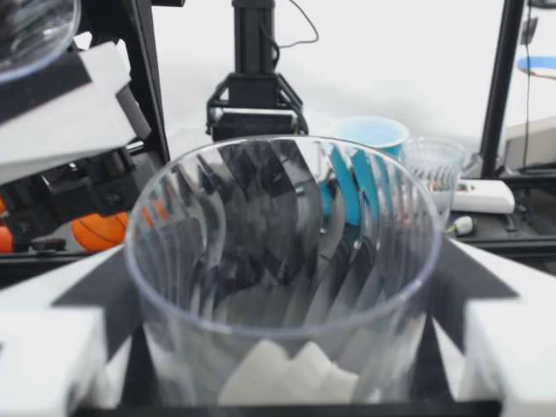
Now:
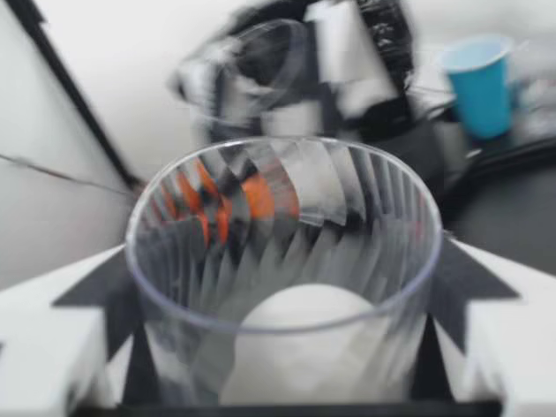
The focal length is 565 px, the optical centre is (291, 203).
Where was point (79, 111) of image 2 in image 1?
out of view
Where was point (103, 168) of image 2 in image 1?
out of view
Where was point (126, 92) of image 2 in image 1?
out of view
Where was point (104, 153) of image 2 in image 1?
out of view
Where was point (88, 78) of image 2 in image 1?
out of view
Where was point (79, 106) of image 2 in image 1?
out of view
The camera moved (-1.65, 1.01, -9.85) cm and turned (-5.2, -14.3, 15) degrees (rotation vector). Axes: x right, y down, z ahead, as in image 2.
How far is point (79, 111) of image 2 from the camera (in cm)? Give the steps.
In image 1: out of view, so can't triangulate
Depth by eye ≈ 84.1 cm
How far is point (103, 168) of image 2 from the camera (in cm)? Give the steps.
In image 1: out of view, so can't triangulate
Depth by eye ≈ 87.4 cm
